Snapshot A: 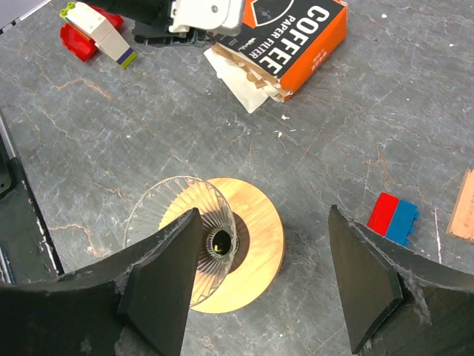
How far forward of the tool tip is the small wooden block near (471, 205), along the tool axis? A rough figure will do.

The small wooden block near (471, 205) is 0.11 m ahead.

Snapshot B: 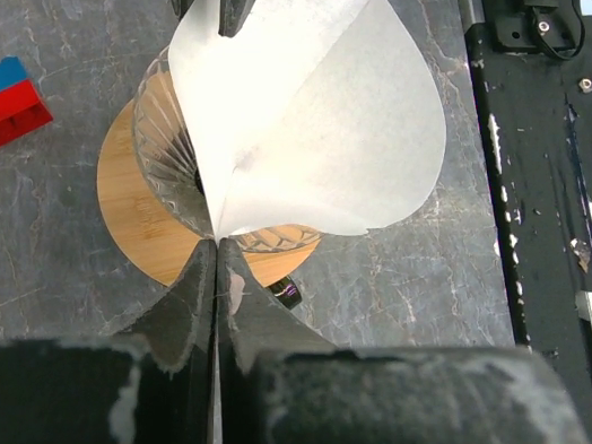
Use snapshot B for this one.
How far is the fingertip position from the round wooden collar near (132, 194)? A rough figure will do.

The round wooden collar near (132, 194) is 0.10 m away.

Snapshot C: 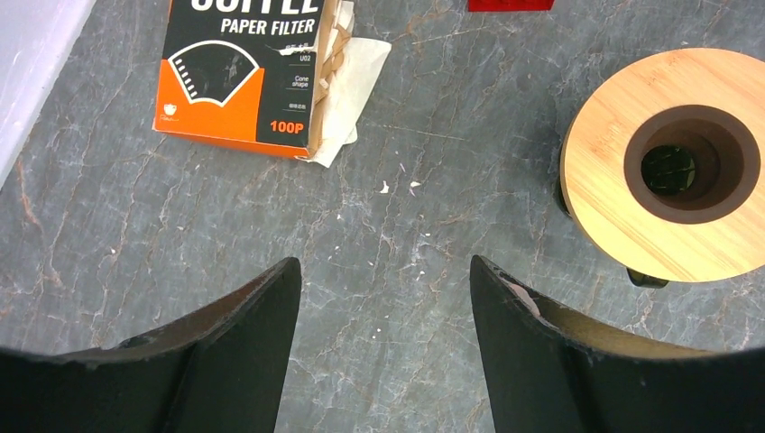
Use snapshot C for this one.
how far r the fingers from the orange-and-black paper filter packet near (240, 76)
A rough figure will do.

Around 0.22 m to the orange-and-black paper filter packet near (240, 76).

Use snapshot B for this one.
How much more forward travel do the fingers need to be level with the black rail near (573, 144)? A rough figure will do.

0.17 m more.

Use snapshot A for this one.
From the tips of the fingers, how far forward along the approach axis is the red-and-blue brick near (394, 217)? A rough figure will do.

Roughly 0.09 m ahead of the tips.

